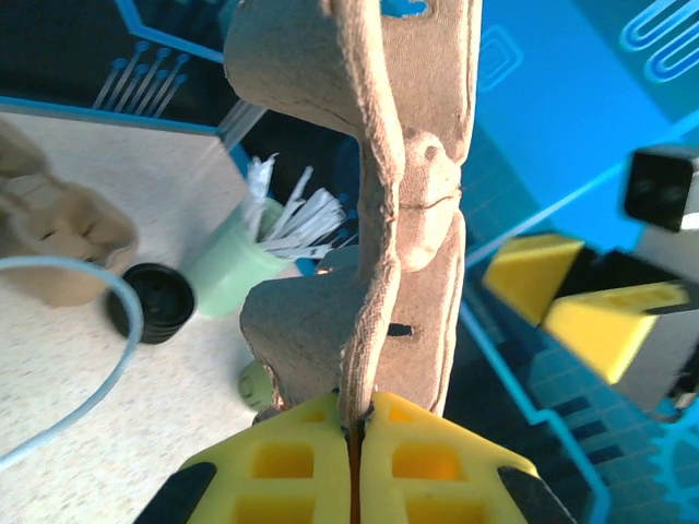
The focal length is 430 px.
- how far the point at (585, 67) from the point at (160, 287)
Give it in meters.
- Somewhere around 0.650 m.
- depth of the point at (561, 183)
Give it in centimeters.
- Maybe 63.4 cm.
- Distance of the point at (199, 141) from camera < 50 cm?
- nope
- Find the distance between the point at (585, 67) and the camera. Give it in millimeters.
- It's roughly 595 mm from the lens.
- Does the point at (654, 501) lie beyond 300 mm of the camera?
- yep
